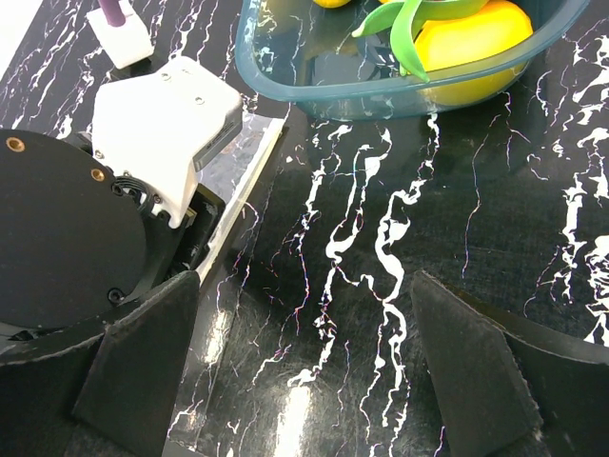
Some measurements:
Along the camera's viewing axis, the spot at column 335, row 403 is 26.4cm out.
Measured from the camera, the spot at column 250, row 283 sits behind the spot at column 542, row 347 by 24.5cm.
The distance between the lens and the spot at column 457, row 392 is 10.6cm.
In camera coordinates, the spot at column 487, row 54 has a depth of 23.3cm.
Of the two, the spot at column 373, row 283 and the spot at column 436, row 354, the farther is the spot at column 373, row 283.
